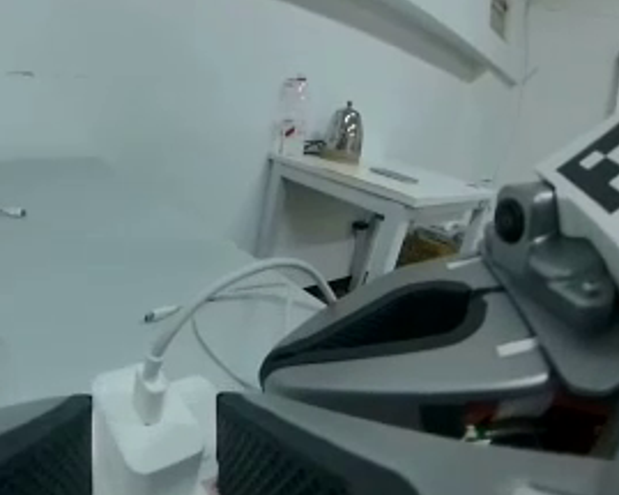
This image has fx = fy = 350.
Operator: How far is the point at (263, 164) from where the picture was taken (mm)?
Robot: ~1311 mm.
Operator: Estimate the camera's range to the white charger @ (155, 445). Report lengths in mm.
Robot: ~98 mm.
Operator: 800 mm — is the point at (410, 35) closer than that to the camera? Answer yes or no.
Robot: No.
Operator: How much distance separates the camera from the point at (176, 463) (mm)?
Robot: ~98 mm.
